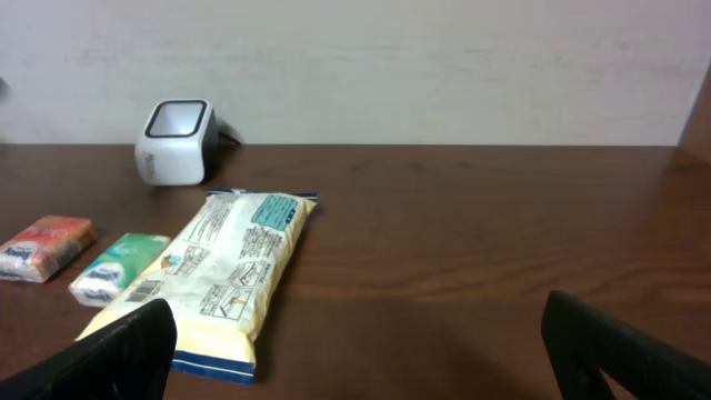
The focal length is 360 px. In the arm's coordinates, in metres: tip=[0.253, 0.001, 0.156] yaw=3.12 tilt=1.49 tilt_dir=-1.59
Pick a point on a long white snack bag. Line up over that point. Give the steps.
Long white snack bag: at (216, 271)
Spot straight below the gripper: below the image
Offset right in the image ~ -0.114 m
Offset up in the image ~ 0.162 m
Image right, in the arm's axes = (cos(yaw), sin(yaw)) = (cos(3.12), sin(3.12)) = (-1.000, 0.022)
Image up, in the arm's axes = (-sin(yaw), cos(yaw)) = (-0.022, -1.000)
Move = offset right * image right + offset up * image up = -0.114 * (-1.000, 0.022) + 0.162 * (-0.022, -1.000) = (0.110, -0.165) m
Goal = tip + move = (0.253, 0.001) + (0.110, -0.165) = (0.363, -0.164) m
Length of the move = sqrt(0.110**2 + (-0.165)**2) = 0.198 m
Lined up before moving (within 0.02 m)? 0.198 >= 0.02, so no
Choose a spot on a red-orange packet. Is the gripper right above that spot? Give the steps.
Red-orange packet: at (38, 251)
Spot straight below the gripper: below the image
Offset right in the image ~ -0.291 m
Offset up in the image ~ 0.196 m
Image right, in the arm's axes = (cos(yaw), sin(yaw)) = (cos(3.12), sin(3.12)) = (-1.000, 0.022)
Image up, in the arm's axes = (-sin(yaw), cos(yaw)) = (-0.022, -1.000)
Move = offset right * image right + offset up * image up = -0.291 * (-1.000, 0.022) + 0.196 * (-0.022, -1.000) = (0.287, -0.202) m
Goal = tip + move = (0.253, 0.001) + (0.287, -0.202) = (0.540, -0.201) m
Length of the move = sqrt(0.287**2 + (-0.202)**2) = 0.351 m
Lined up (within 0.02 m)? 0.351 >= 0.02, so no
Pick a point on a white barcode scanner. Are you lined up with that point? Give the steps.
White barcode scanner: at (176, 145)
Spot straight below the gripper: below the image
Offset right in the image ~ -0.231 m
Offset up in the image ~ 0.373 m
Image right, in the arm's axes = (cos(yaw), sin(yaw)) = (cos(3.12), sin(3.12)) = (-1.000, 0.022)
Image up, in the arm's axes = (-sin(yaw), cos(yaw)) = (-0.022, -1.000)
Move = offset right * image right + offset up * image up = -0.231 * (-1.000, 0.022) + 0.373 * (-0.022, -1.000) = (0.223, -0.378) m
Goal = tip + move = (0.253, 0.001) + (0.223, -0.378) = (0.476, -0.377) m
Length of the move = sqrt(0.223**2 + (-0.378)**2) = 0.439 m
Lined up (within 0.02 m)? 0.439 >= 0.02, so no
